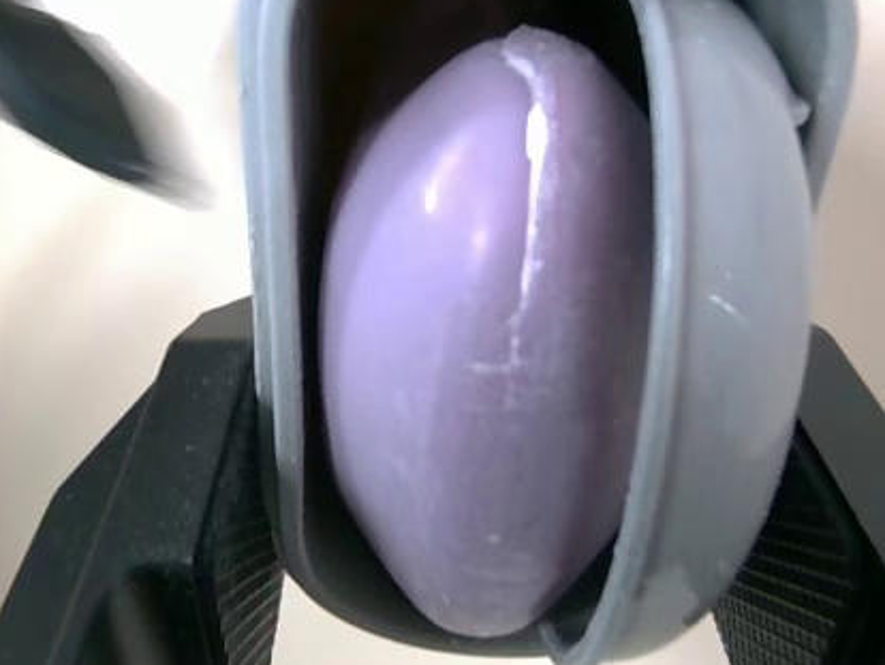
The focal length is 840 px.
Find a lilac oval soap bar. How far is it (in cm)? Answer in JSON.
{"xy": [484, 296], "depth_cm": 5.3}
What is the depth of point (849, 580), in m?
0.057
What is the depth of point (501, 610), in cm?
6.2
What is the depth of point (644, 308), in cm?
5.5
